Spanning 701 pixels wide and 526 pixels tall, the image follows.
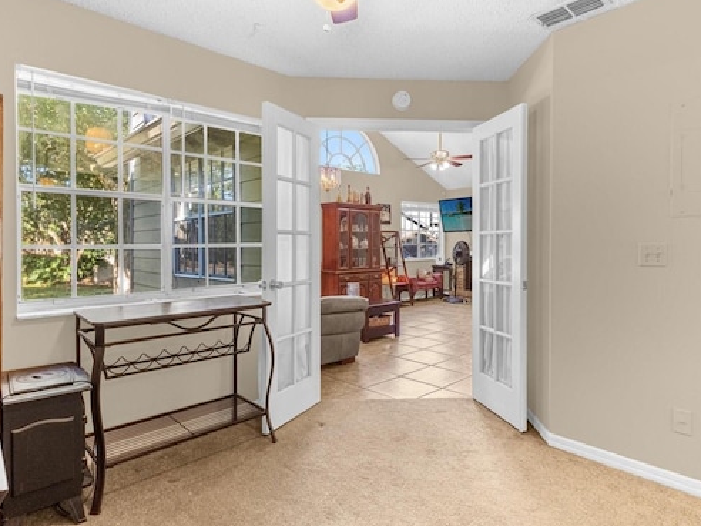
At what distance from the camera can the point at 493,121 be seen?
3173 mm

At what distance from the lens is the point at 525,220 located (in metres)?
2.89

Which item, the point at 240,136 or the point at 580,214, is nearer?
the point at 580,214

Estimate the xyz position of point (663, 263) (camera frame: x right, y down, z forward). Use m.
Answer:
(1.59, 0.00, 2.29)

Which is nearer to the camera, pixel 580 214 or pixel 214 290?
pixel 580 214

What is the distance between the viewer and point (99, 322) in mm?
2155

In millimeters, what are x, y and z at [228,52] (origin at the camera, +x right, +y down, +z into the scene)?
(-810, -1411, 3082)

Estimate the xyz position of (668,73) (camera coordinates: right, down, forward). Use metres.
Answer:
(1.60, -0.95, 2.24)

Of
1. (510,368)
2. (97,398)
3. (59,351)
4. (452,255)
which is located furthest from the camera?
(452,255)

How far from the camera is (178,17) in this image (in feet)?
8.62

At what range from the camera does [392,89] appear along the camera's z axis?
351 centimetres

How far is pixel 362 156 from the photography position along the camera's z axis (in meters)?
8.40

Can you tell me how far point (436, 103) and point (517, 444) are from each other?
246cm

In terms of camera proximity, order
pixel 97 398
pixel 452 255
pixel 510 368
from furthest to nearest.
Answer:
pixel 452 255
pixel 510 368
pixel 97 398

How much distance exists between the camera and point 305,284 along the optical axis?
3.34 metres

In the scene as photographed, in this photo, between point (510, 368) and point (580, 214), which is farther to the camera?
point (510, 368)

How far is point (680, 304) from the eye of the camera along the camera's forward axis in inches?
88.4

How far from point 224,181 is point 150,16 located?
1.12m

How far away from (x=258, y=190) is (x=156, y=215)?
0.81 metres

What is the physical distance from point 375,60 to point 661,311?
91.7 inches

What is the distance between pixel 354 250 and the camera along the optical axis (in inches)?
277

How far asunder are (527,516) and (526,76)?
2.66m

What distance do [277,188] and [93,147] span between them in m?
1.11
